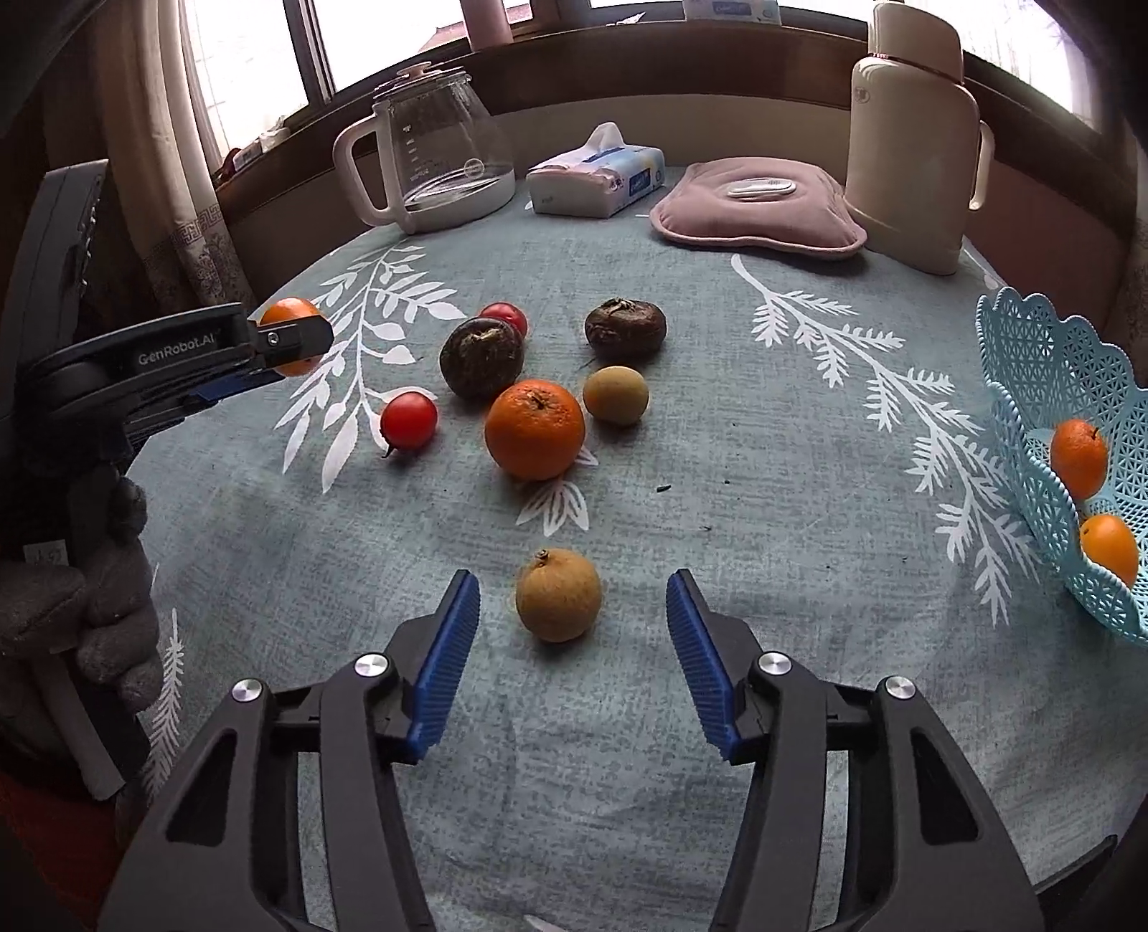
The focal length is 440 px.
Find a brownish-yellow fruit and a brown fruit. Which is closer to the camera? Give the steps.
Brownish-yellow fruit: at (560, 587), depth ≈ 12.3 cm
Brown fruit: at (623, 328), depth ≈ 20.3 cm
Depths: 12.3 < 20.3
Closer to the camera: brownish-yellow fruit
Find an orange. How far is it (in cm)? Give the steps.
Position in the image: (536, 425)
Opposite edges: (512, 474), (557, 385)
Apparent size = √((557 − 512)² + (474 − 385)²) = 100 px
Real size ≈ 3.8 cm
Depth = focal length × real size / apparent size = 440 × 3.8 / 100 = 16.7 cm
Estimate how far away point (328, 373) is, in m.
0.264
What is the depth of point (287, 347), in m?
0.147
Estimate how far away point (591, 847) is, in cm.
8.6
